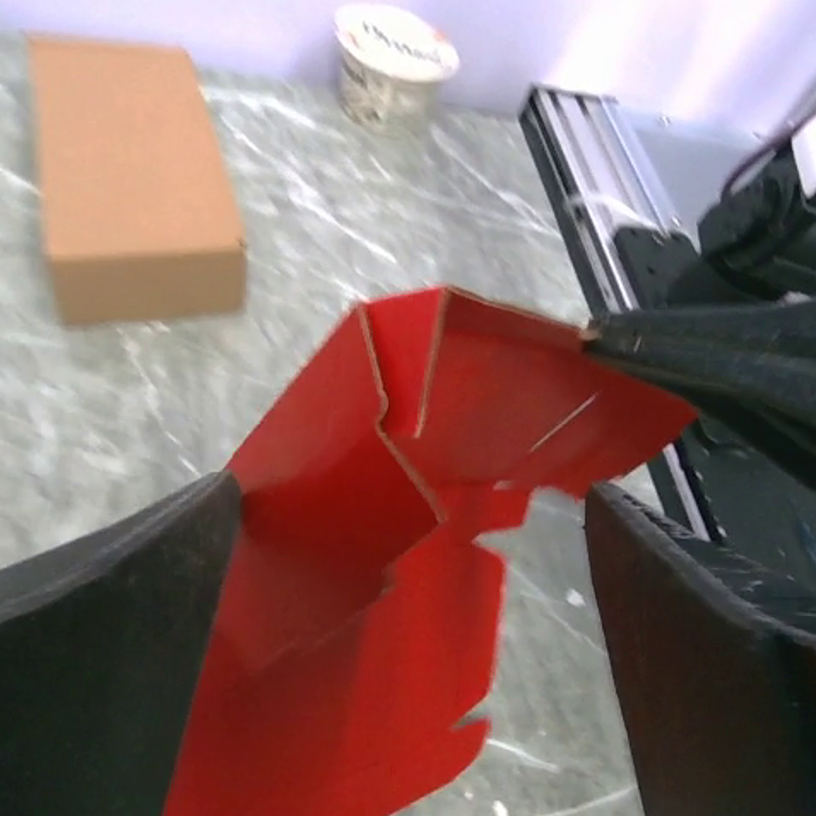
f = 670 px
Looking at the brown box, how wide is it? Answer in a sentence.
The brown box measures 9.1 cm across.

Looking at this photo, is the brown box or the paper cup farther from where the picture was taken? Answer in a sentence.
Ranking the brown box and the paper cup by depth, the farther comes out as the paper cup.

